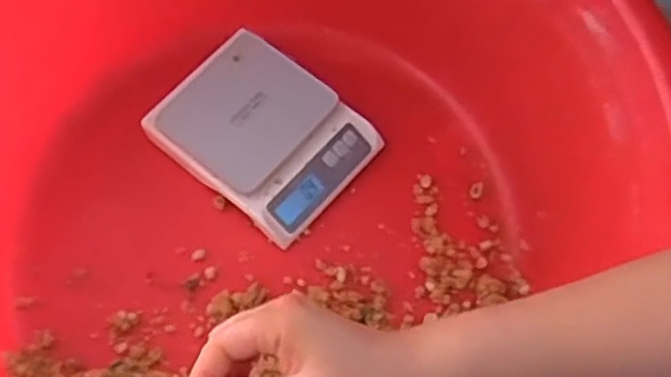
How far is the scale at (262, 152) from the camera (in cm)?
70.0
